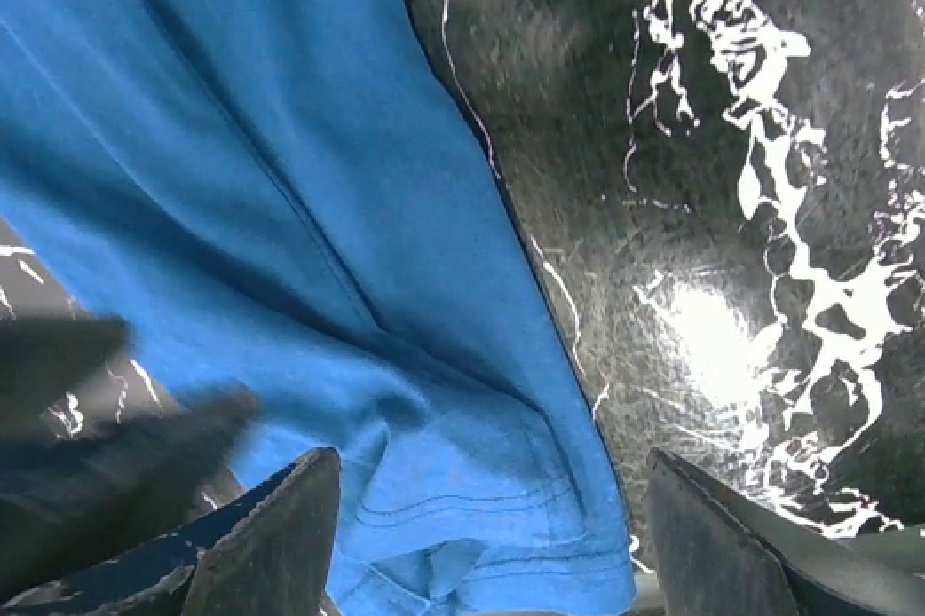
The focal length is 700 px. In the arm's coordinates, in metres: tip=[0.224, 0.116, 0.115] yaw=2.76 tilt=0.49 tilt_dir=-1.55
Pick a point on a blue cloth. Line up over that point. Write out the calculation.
Blue cloth: pixel (215, 130)
Going straight down, the gripper lands at: (553, 312)
Gap right in the picture ≈ -0.109 m
Gap up in the picture ≈ 0.061 m
Picture right, in the arm's axes = (cos(yaw), sin(yaw)) = (cos(2.76), sin(2.76)) = (-0.928, 0.372)
Picture up, in the arm's axes = (-sin(yaw), cos(yaw)) = (-0.372, -0.928)
Move = gap right × picture right + gap up × picture up = -0.109 × (-0.928, 0.372) + 0.061 × (-0.372, -0.928) = (0.078, -0.097) m
New position = tip + move = (0.224, 0.116) + (0.078, -0.097) = (0.302, 0.019) m
Distance to move = √(0.078² + (-0.097)²) = 0.124 m
Lined up to begin with (within 0.02 m)? 0.124 ≥ 0.02, so no
